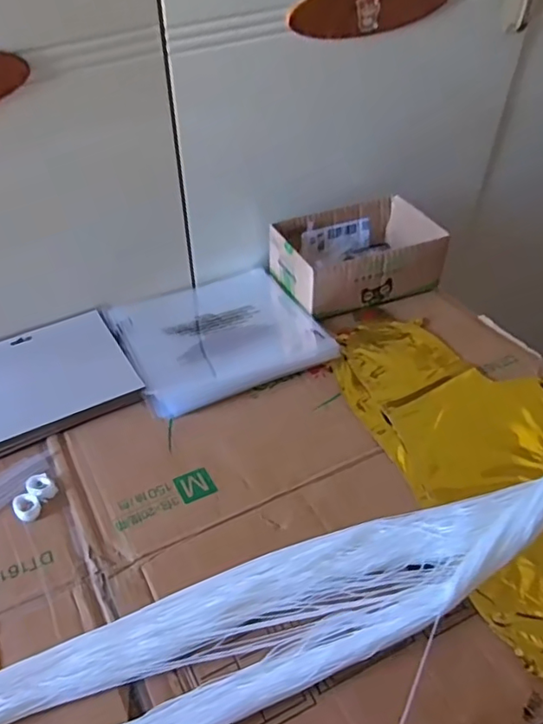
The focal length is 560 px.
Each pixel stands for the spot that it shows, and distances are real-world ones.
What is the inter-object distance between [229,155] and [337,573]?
1.708 feet

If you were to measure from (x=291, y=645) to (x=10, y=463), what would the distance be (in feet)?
1.073

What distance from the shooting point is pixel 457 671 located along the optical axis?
1.280 feet

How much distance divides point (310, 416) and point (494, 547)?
0.217 meters

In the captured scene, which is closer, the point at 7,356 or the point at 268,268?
the point at 7,356

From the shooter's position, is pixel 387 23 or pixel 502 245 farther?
pixel 502 245

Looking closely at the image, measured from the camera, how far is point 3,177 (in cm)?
63.6

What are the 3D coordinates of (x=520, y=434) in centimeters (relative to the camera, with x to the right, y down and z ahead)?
(24.6, 7.7, 57.2)

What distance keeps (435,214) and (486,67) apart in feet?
0.630

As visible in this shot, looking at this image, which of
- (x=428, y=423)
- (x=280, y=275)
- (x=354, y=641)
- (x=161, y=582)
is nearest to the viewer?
(x=354, y=641)

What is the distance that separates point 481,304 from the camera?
1466mm

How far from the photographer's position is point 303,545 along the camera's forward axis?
0.445 meters

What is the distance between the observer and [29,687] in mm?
349

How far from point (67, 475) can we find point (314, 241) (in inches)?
17.65

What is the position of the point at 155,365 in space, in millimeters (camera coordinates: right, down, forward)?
(-132, 8, 621)

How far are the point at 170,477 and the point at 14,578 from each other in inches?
6.37

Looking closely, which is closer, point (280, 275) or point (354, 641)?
point (354, 641)

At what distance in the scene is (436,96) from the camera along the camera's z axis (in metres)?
0.820

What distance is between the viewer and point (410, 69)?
0.803 meters

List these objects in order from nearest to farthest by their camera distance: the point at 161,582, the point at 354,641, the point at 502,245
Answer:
the point at 354,641 < the point at 161,582 < the point at 502,245

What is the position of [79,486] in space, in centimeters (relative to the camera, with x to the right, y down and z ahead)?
(-18.5, 12.0, 50.7)

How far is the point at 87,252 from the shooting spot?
70.8 cm

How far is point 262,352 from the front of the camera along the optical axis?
64.0cm
